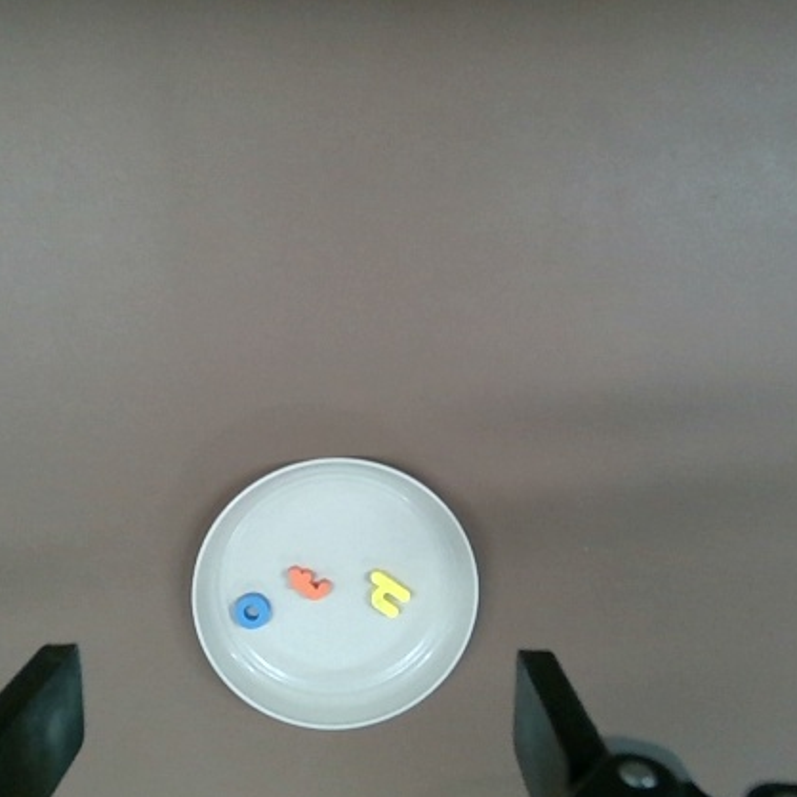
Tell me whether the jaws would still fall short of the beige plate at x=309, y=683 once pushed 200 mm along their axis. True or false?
True.
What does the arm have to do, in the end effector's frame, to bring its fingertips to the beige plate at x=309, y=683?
Left 18 mm; down 190 mm; forward 352 mm.
